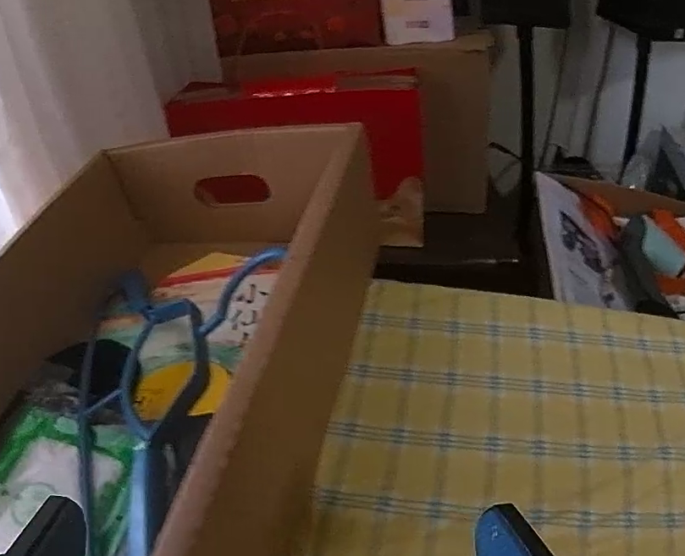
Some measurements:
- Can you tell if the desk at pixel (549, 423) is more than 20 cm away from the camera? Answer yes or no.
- Yes.
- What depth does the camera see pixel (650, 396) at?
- 30.4 cm.
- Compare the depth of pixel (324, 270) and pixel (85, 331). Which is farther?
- Pixel (85, 331).
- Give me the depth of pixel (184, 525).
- 14.9 cm.
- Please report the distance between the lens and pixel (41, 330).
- 34.8 cm.
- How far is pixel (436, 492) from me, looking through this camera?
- 27.0 cm.
